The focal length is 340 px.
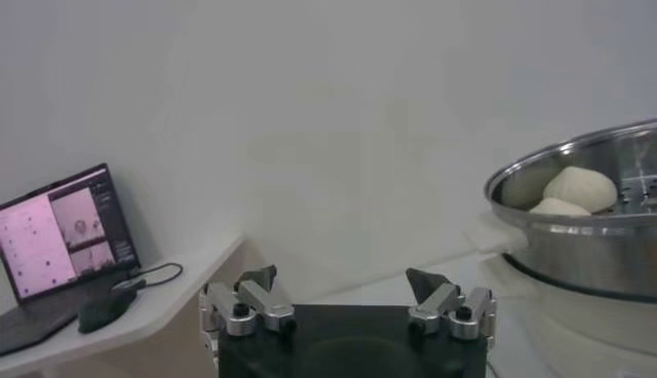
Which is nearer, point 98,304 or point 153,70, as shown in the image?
point 98,304

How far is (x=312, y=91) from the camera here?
69.2 centimetres

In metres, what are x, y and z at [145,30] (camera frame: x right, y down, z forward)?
(-0.390, -0.337, 0.706)

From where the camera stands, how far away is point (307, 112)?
702 mm

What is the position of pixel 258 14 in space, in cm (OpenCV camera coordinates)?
(-14.4, -35.1, 67.3)

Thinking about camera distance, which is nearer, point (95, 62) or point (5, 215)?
point (95, 62)

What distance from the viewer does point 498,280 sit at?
1.268ft

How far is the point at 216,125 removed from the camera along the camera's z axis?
2.393 ft

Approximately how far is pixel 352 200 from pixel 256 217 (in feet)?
0.72

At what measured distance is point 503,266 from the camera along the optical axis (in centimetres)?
39.4

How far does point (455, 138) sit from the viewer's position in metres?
0.68

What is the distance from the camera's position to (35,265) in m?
0.82

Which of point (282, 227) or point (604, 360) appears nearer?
point (604, 360)

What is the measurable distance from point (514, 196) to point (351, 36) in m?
0.43

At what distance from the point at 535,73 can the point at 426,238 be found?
384mm

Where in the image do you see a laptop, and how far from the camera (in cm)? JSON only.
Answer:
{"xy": [55, 252], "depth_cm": 81.0}

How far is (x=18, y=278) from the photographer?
83.8 centimetres

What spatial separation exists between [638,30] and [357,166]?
1.813 feet
